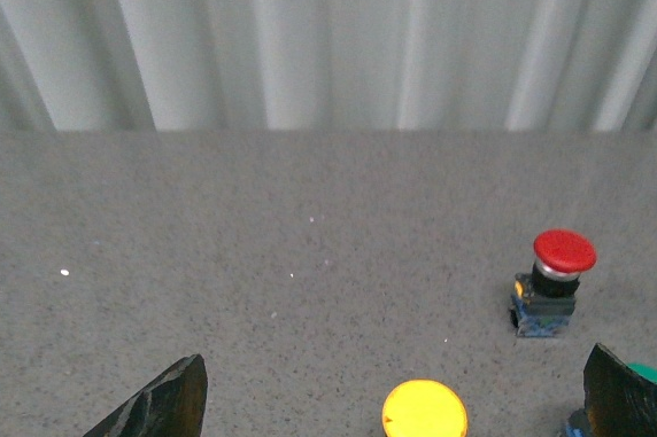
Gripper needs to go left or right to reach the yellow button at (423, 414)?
Right.

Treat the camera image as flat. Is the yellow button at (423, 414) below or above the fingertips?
Below.

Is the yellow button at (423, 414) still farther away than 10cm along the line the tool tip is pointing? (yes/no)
No.

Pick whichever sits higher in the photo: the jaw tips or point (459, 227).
Point (459, 227).

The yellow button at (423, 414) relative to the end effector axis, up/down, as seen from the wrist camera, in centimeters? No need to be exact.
9cm down.

